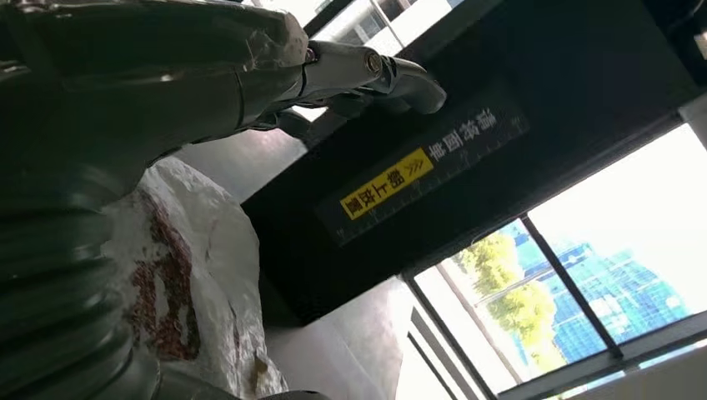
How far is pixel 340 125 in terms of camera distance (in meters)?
0.317
